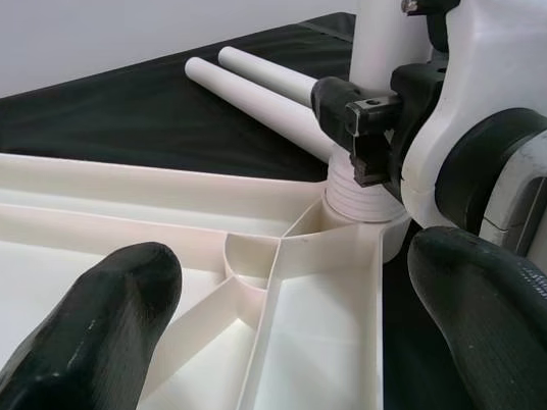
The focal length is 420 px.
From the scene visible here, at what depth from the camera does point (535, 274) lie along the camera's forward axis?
0.236 feet

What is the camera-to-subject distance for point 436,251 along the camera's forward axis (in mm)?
93

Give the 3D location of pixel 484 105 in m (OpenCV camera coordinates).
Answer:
(0.062, -0.029, 0.125)

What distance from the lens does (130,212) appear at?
28.3 centimetres

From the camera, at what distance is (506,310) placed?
0.068 m

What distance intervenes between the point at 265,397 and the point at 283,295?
2.24 inches

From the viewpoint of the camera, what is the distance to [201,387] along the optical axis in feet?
0.611

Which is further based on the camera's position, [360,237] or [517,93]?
[360,237]

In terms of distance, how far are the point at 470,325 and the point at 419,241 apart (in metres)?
0.027

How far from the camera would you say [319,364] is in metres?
0.195

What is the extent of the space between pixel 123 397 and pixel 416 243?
7.2cm

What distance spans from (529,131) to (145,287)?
0.107 metres

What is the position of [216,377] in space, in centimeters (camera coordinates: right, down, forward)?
(-2.6, 8.0, 19.0)

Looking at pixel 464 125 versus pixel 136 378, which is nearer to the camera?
pixel 136 378

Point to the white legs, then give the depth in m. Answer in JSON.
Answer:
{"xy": [264, 94], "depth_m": 0.368}

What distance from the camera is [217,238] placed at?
0.785 feet

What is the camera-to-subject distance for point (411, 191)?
0.460ft
